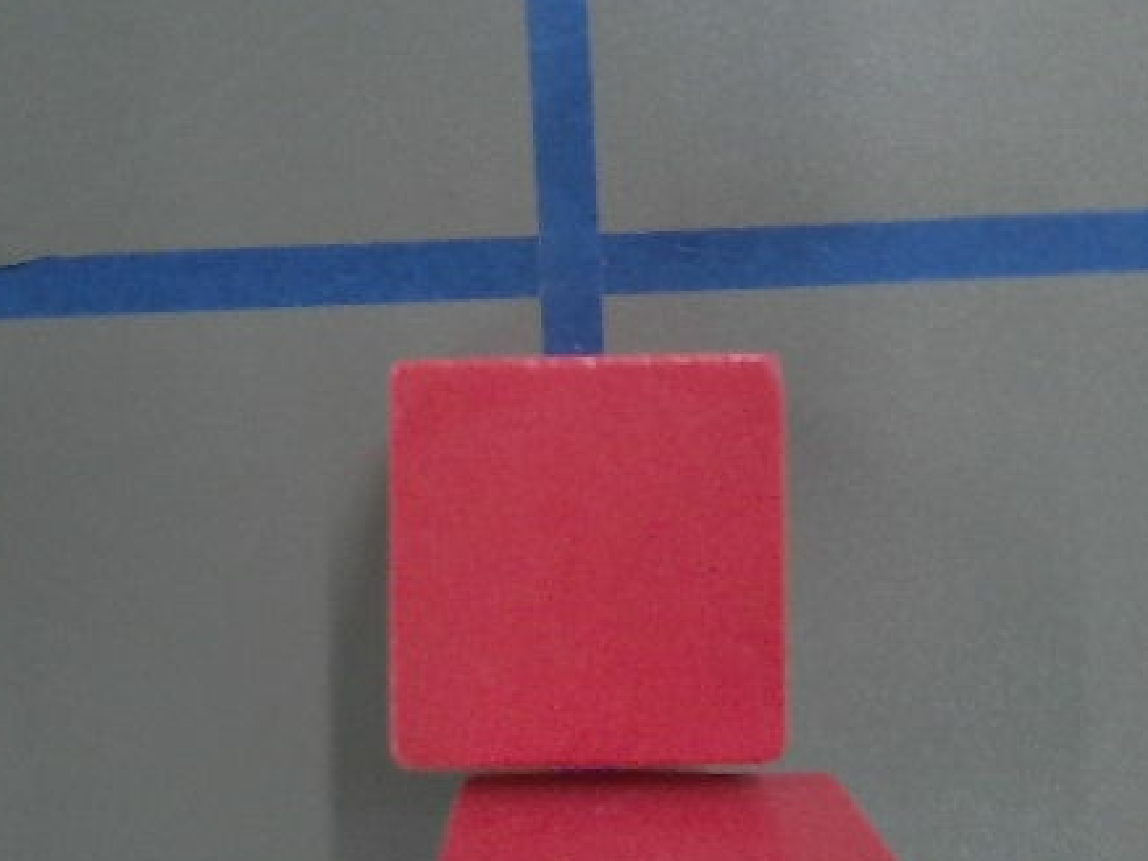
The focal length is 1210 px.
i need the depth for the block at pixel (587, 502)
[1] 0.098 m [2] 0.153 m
[2]

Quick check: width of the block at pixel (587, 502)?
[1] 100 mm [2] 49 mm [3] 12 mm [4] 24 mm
[2]

